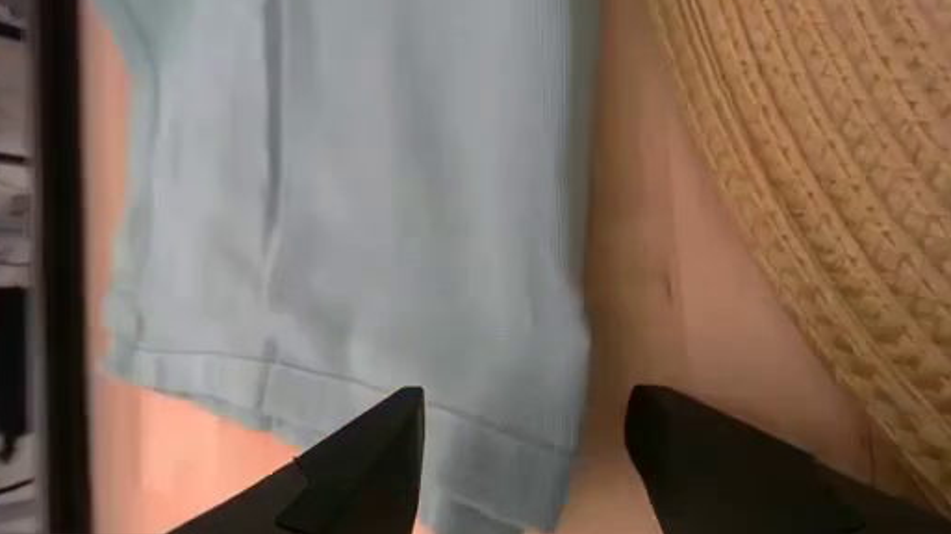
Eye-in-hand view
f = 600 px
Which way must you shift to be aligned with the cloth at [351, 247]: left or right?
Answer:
left
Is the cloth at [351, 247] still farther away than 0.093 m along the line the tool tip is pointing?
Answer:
no
